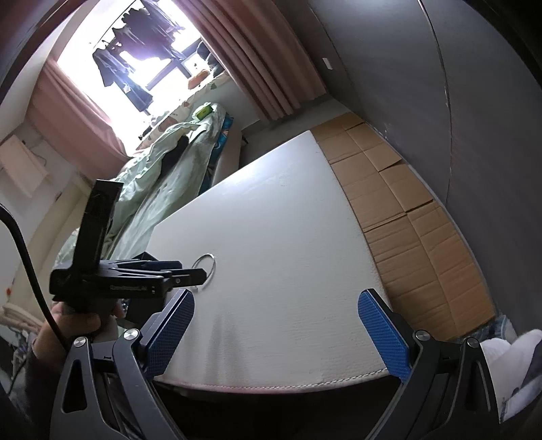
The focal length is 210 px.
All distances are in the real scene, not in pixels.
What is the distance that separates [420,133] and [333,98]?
1221mm

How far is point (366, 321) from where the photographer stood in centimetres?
9.6

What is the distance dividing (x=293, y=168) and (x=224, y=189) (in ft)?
0.489

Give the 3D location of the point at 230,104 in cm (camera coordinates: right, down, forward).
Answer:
(-36.5, -109.5, 151.0)

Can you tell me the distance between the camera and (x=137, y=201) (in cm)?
74.9

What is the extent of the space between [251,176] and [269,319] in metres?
0.248

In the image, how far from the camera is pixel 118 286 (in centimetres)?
13.4

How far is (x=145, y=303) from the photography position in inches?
9.85

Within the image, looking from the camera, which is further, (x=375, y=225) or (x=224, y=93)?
(x=224, y=93)

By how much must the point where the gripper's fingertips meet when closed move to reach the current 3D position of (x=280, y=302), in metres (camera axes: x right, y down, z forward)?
(0.005, 0.026, 0.052)

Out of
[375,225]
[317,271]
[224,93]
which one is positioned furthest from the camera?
[224,93]

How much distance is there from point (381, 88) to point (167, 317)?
2.910ft

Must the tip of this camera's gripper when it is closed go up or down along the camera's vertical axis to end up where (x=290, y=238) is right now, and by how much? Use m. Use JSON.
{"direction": "up", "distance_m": 0.031}

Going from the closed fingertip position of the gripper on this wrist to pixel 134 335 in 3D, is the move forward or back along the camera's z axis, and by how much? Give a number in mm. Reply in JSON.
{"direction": "back", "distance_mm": 64}

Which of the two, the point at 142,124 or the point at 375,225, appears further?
the point at 142,124

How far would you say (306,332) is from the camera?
0.150m

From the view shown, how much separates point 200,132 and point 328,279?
1.085 metres

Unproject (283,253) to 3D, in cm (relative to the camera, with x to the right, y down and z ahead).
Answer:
(1.0, 2.1, 21.3)

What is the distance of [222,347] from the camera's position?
0.602ft

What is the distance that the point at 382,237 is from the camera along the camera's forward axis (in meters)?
0.614

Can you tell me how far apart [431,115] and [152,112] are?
3.050 metres

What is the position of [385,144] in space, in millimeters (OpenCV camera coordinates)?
(537, -425, 833)

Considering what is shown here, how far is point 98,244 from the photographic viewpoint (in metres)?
0.134

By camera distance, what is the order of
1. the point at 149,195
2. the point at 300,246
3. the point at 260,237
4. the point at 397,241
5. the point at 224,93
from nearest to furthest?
1. the point at 300,246
2. the point at 260,237
3. the point at 397,241
4. the point at 149,195
5. the point at 224,93

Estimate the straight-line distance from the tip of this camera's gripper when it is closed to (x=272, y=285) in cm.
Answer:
7.0

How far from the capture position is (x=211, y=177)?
911 millimetres

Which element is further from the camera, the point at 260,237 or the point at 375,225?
the point at 375,225
